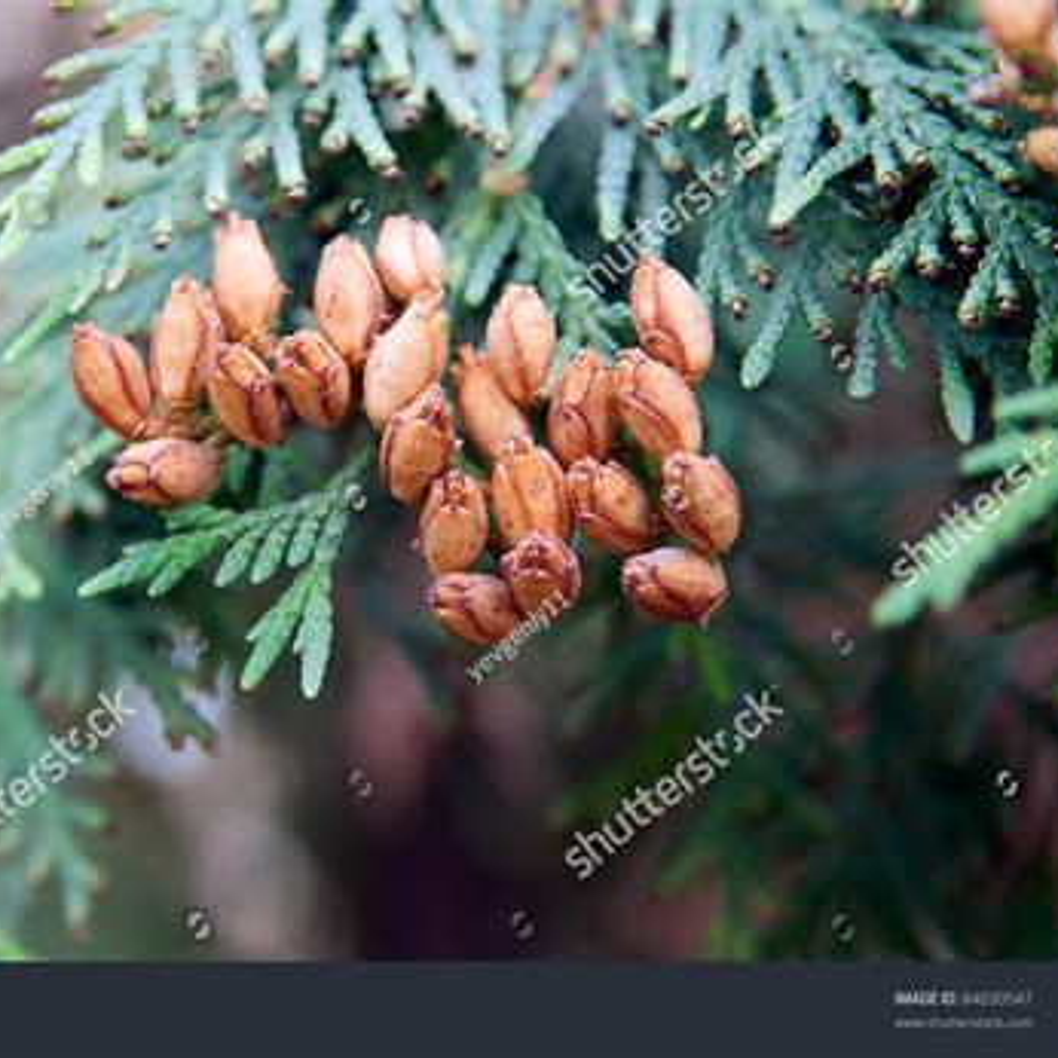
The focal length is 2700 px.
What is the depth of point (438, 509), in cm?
20.3
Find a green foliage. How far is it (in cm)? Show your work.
Pixel: (258, 564)
Opposite edges: (84, 585), (334, 564)
Span in pixels = sqrt((334 - 84)^2 + (585 - 564)^2) = 251 px
True span ≈ 2.0 cm
Distance from the camera = focal length * true span / span in pixels = 2700 * 2.0 / 251 = 21.5 cm
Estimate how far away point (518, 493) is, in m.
0.202
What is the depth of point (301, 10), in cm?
23.3
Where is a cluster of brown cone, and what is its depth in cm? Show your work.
Pixel: (426, 426)
Opposite edges: (77, 328), (738, 499)
Span in pixels = sqrt((738 - 77)^2 + (499 - 328)^2) = 683 px
True span ≈ 5.3 cm
Distance from the camera = focal length * true span / span in pixels = 2700 * 5.3 / 683 = 21.0 cm
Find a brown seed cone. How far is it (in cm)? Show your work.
Pixel: (246, 282)
Opposite edges: (233, 215), (258, 347)
Span in pixels = sqrt((258 - 233)^2 + (347 - 215)^2) = 134 px
True span ≈ 1.1 cm
Distance from the camera = focal length * true span / span in pixels = 2700 * 1.1 / 134 = 22.2 cm
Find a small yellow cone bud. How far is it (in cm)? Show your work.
Pixel: (405, 359)
Opposite edges: (374, 423), (435, 301)
Span in pixels = sqrt((435 - 374)^2 + (423 - 301)^2) = 136 px
True span ≈ 1.1 cm
Distance from the camera = focal length * true span / span in pixels = 2700 * 1.1 / 136 = 21.8 cm
